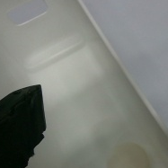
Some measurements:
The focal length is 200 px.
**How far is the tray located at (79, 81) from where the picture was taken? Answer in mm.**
245 mm

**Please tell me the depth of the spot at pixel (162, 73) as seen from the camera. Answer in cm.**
22.3 cm

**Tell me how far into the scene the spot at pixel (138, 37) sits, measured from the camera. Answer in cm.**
24.7 cm

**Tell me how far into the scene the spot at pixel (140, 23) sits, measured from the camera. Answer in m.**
0.254 m

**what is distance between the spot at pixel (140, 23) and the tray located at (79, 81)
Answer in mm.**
113 mm

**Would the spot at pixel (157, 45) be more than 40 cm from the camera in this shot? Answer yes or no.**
no

